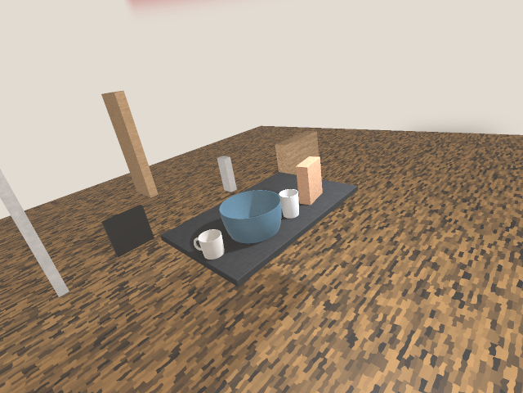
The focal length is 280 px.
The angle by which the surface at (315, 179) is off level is 90 deg.
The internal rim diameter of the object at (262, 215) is 24 centimetres.
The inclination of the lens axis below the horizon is 25 deg.
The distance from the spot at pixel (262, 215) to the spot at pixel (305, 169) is 33 centimetres.
